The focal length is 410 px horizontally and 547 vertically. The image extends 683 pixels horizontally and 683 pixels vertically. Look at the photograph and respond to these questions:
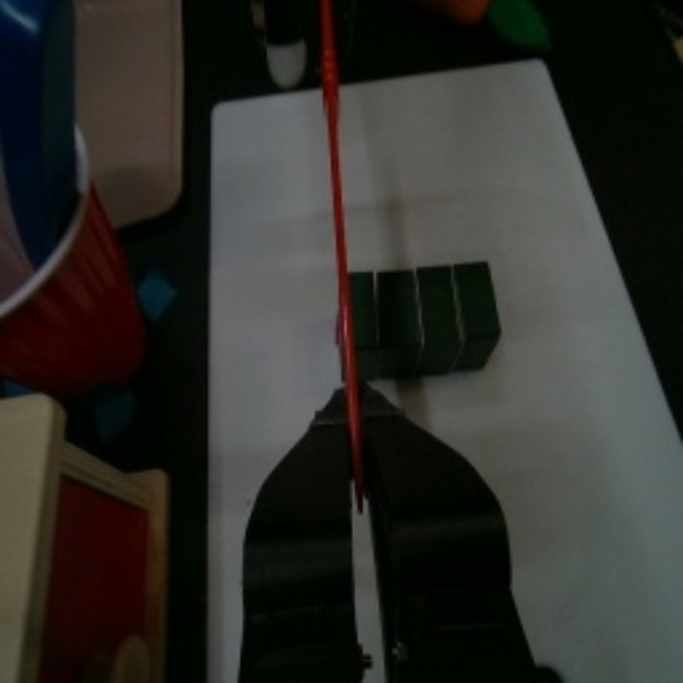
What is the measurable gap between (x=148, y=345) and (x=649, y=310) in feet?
0.966

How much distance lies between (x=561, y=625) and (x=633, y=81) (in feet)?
0.948

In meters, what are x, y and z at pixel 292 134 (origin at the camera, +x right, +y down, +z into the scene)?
(-0.037, -0.112, 0.294)

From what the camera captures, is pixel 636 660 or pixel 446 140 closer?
pixel 636 660

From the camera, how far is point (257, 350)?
0.240 m

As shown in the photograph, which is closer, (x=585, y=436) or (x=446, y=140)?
(x=585, y=436)

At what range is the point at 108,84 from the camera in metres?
0.331

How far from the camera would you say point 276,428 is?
0.224 meters

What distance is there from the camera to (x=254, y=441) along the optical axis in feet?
0.729

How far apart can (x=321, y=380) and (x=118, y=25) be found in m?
0.313

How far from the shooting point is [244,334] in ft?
0.800

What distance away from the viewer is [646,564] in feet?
0.628

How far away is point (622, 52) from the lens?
1.017 ft

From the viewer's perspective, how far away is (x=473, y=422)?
0.221 m

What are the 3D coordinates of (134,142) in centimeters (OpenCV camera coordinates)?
(-15.7, -11.3, 30.7)

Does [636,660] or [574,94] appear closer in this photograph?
[636,660]

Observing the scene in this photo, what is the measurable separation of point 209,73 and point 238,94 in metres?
0.035

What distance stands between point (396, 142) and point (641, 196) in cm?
16.0

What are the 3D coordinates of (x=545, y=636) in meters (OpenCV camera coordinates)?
(0.092, 0.101, 0.186)

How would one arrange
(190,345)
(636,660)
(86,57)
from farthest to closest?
(86,57), (190,345), (636,660)

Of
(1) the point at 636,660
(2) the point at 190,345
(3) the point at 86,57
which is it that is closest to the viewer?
(1) the point at 636,660

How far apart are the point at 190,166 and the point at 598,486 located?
29.6 centimetres

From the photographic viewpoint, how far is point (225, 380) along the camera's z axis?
23.6 cm
